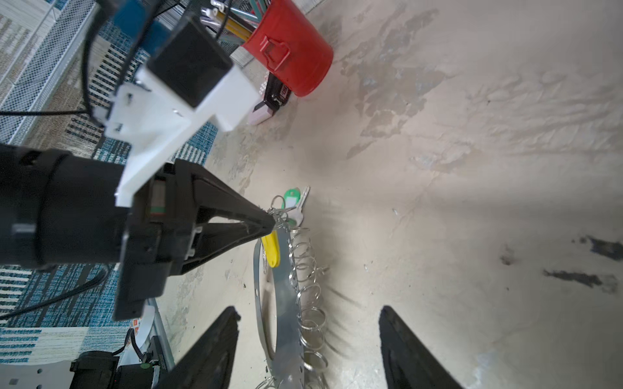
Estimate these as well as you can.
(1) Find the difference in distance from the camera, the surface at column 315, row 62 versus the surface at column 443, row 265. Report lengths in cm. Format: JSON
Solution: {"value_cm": 17.5}
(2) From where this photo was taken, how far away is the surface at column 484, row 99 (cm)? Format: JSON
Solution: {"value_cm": 17.1}
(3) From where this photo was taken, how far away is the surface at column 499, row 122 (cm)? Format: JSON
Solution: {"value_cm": 15.8}
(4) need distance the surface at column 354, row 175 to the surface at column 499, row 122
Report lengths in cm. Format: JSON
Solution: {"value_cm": 12.3}
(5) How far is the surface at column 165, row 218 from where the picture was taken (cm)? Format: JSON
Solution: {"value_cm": 11.0}
